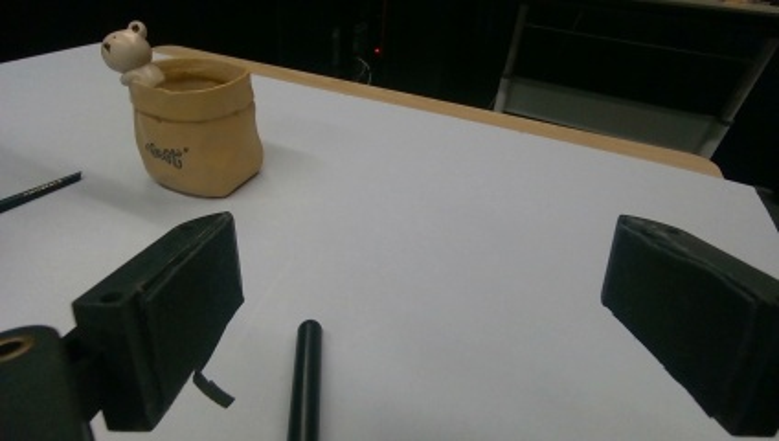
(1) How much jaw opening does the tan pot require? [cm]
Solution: ~7.6 cm
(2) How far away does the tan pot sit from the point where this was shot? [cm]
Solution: ~24.7 cm
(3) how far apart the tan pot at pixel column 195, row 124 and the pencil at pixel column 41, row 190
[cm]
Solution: ~12.9 cm
